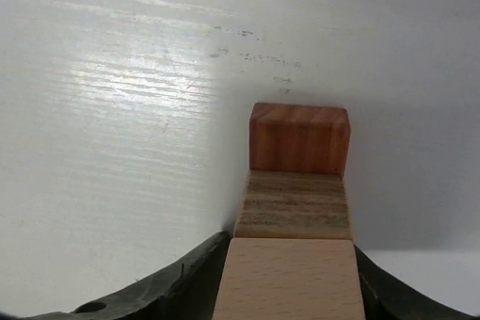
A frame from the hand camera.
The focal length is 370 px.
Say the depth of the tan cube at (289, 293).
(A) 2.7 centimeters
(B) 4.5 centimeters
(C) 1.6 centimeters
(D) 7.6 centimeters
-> (D) 7.6 centimeters
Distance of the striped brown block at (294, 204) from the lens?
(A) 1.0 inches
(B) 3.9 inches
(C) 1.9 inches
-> (B) 3.9 inches
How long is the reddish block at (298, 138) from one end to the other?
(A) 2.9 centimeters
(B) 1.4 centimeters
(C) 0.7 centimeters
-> (A) 2.9 centimeters
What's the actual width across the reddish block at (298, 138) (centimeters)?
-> 2.0 centimeters
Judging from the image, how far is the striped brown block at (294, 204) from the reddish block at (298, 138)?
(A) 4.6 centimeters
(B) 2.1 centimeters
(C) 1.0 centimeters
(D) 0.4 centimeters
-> (B) 2.1 centimeters
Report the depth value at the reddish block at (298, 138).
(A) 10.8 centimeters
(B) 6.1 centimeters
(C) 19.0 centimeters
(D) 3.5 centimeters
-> (A) 10.8 centimeters
